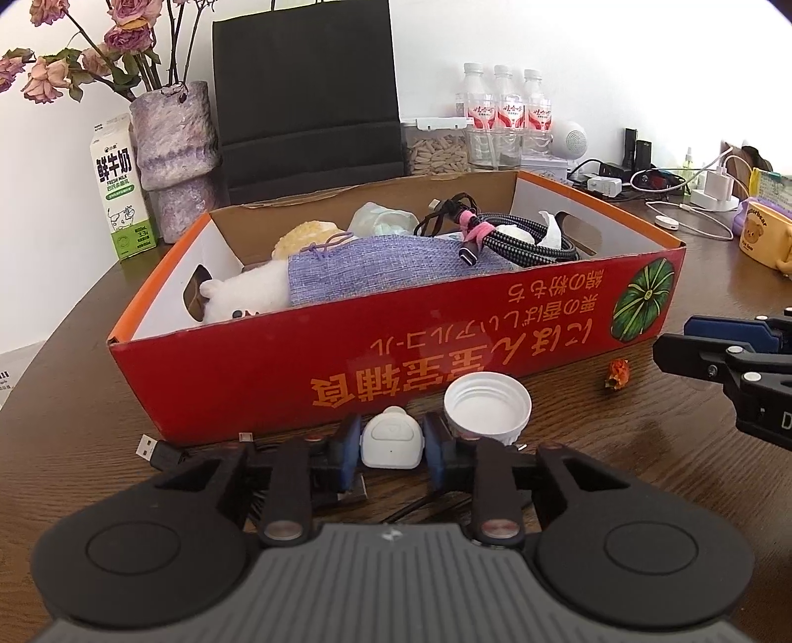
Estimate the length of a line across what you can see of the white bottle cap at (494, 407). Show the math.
Physical size ≈ 3.9 cm
Edges: (443, 400), (531, 413)
Size in the image = √((531 − 443)² + (413 − 400)²) = 89 px
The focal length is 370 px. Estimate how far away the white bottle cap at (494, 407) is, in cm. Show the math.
Distance = focal length × physical size ÷ size in the image = 370 × 3.9 ÷ 89 = 16.2 cm
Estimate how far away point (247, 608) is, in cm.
3.8
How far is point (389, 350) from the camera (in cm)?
16.3
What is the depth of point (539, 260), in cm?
20.5
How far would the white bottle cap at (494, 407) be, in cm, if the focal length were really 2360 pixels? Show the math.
Distance = focal length × physical size ÷ size in the image = 2360 × 3.9 ÷ 89 = 103.4 cm
